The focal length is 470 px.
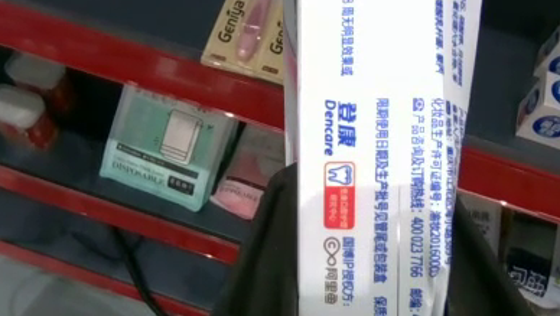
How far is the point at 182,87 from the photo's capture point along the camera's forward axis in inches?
16.19

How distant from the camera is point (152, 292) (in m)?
1.104

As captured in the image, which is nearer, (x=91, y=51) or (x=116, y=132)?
(x=91, y=51)

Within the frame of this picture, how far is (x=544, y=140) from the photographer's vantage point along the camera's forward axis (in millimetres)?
367

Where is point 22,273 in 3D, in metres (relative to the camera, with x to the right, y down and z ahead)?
(-0.640, 0.290, 1.188)

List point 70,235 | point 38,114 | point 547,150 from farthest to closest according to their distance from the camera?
point 70,235 > point 38,114 > point 547,150

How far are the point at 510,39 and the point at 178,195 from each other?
0.534 m

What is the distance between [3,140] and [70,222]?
1.210ft

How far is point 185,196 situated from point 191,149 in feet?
0.254

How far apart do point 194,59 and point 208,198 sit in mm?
412

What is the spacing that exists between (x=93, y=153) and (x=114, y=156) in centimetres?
6.8

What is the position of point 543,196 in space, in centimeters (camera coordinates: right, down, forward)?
(21.3, 3.2, 36.6)

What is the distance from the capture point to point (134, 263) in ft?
3.652

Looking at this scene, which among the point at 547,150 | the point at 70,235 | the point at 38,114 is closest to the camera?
the point at 547,150

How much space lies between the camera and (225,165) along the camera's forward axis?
0.790 m

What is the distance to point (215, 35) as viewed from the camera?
0.411 m

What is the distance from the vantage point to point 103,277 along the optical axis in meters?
1.123

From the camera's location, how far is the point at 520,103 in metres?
0.385

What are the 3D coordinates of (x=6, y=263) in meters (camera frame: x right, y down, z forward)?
(-0.684, 0.266, 1.200)

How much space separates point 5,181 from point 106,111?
204 millimetres

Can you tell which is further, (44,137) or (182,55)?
(44,137)

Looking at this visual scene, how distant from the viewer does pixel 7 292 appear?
116.8cm
